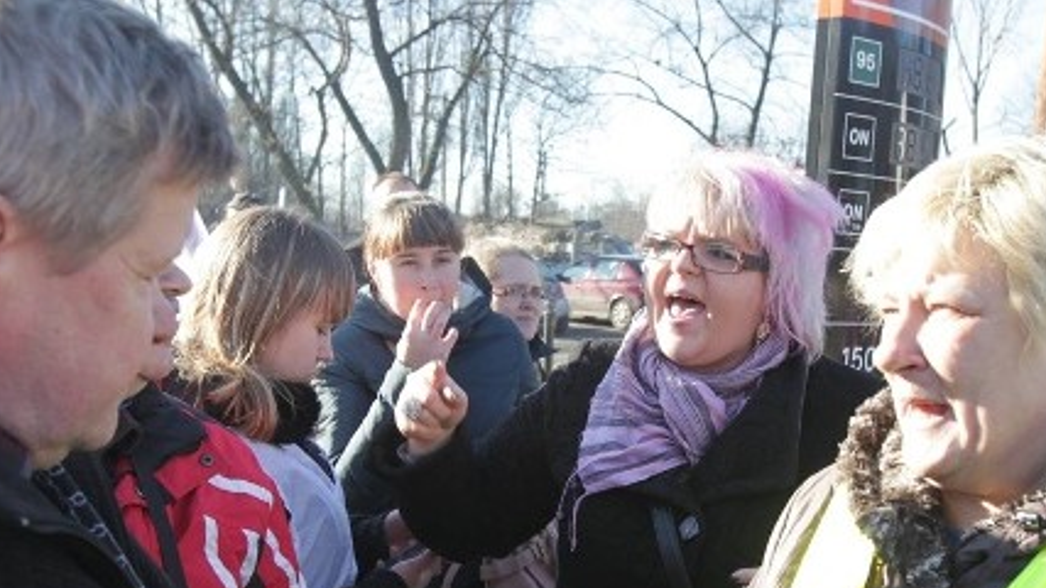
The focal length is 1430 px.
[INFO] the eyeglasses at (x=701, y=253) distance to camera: 160.0 cm
